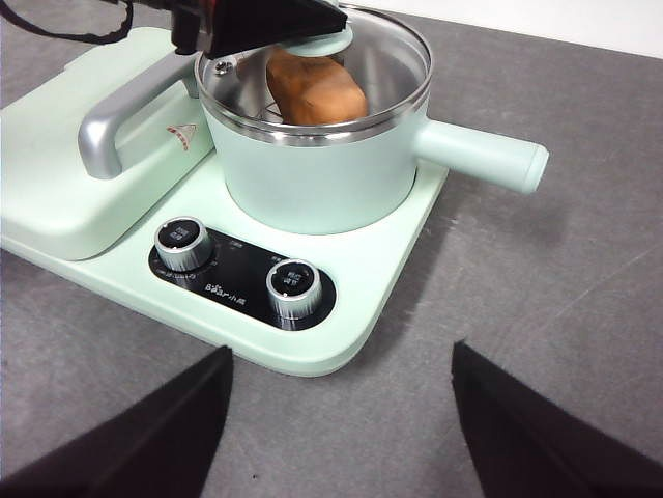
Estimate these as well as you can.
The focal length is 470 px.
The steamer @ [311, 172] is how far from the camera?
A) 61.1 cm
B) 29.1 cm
B) 29.1 cm

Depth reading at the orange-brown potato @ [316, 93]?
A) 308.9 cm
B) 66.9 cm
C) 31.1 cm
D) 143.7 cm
C) 31.1 cm

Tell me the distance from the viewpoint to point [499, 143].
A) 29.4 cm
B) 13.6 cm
A) 29.4 cm

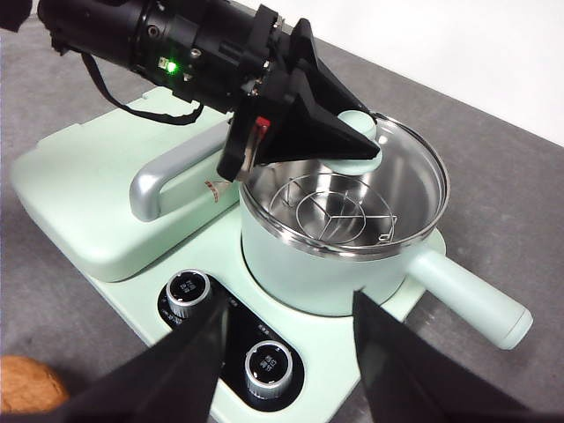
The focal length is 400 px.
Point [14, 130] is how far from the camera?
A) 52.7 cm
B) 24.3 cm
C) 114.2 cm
A) 52.7 cm

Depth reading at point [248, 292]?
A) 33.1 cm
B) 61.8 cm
A) 33.1 cm

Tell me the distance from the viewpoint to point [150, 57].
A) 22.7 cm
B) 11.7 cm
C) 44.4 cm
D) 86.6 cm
A) 22.7 cm

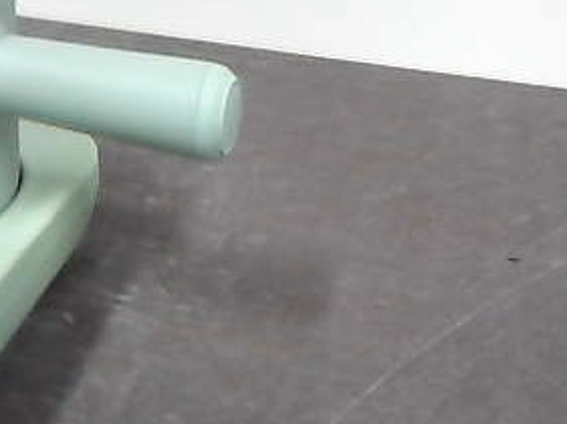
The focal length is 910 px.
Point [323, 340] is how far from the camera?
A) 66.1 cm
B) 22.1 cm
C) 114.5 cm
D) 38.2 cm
D) 38.2 cm

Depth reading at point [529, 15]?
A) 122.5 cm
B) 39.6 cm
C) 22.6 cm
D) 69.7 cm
D) 69.7 cm

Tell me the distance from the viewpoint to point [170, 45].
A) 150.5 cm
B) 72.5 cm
B) 72.5 cm

